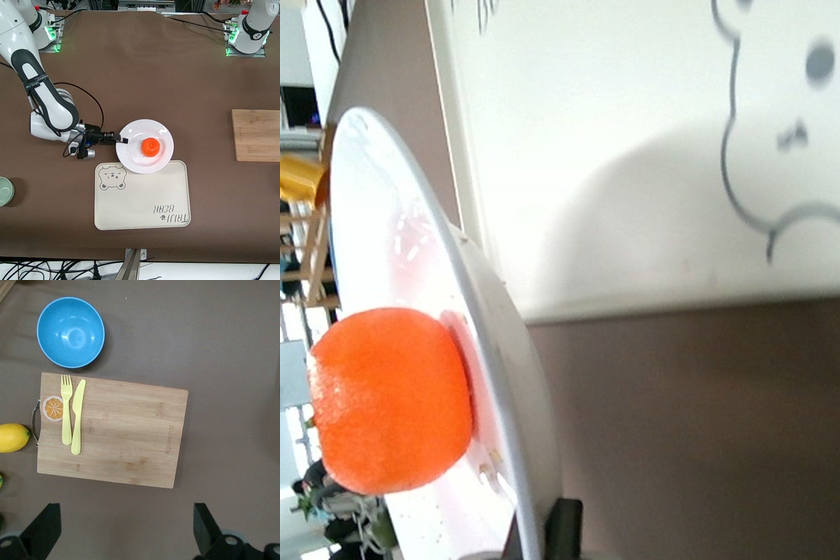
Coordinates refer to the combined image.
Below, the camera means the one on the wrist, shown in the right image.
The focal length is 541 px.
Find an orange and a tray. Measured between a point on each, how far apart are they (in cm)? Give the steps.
Orange: at (392, 400), depth ≈ 17.6 cm
Tray: at (695, 125), depth ≈ 18.4 cm
Gap across the image ≈ 13.7 cm
Depth gap = 18.4 − 17.6 = 0.8 cm
Total distance = √(gap across the image² + depth gap²) = √(13.7² + 0.8²) = 13.7 cm
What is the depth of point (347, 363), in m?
0.174
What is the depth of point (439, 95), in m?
0.404
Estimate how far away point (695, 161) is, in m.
0.186
